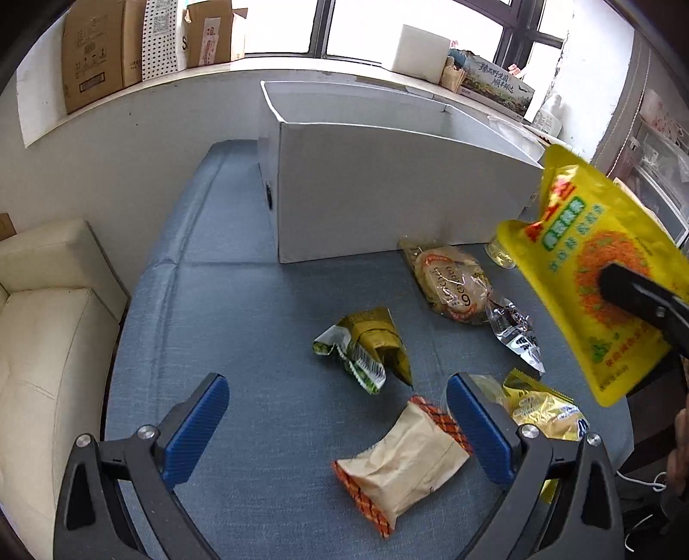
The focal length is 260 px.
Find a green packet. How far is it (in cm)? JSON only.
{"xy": [369, 346], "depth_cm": 14.6}
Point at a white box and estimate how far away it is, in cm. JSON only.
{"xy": [362, 168], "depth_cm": 16.2}
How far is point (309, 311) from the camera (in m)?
0.195
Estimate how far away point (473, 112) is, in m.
0.360
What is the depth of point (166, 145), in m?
0.341
